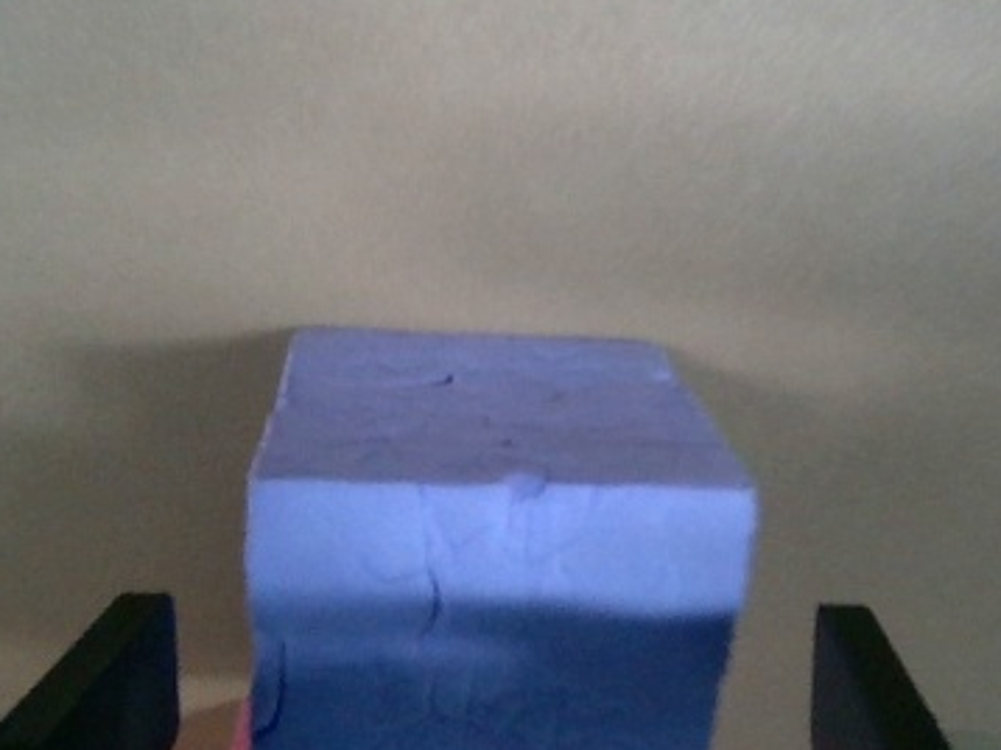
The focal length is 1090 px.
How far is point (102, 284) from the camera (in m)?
0.166
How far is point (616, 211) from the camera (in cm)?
17.5
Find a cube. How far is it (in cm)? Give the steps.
Pixel: (504, 524)
Edges: (252, 619), (733, 623)
Apparent size = sqrt((733 - 252)**2 + (623 - 619)**2) = 481 px
Actual size ~ 5.5 cm
Depth = focal length * actual size / apparent size = 1090 * 5.5 / 481 = 12.5 cm
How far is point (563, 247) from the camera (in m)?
0.175
